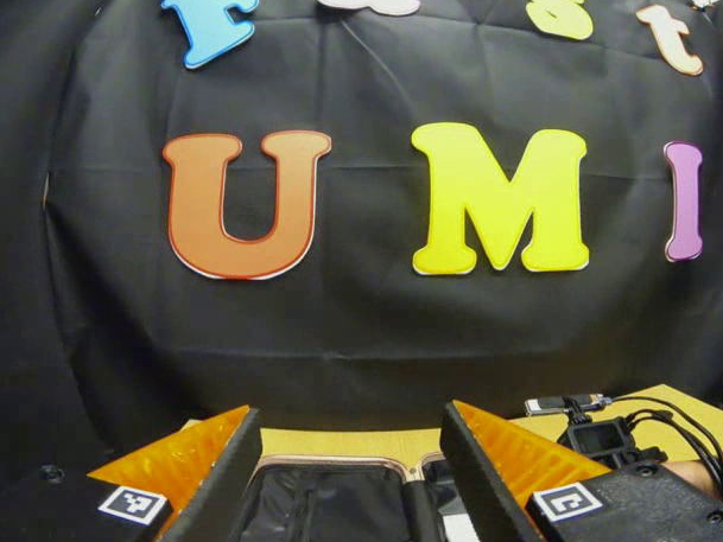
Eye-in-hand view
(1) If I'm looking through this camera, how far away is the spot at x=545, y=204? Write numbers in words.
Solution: Twenty-three inches
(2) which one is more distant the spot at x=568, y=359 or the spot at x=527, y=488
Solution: The spot at x=568, y=359
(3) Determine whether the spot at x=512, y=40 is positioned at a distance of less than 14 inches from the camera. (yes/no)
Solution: No
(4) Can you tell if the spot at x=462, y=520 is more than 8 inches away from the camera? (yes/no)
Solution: Yes
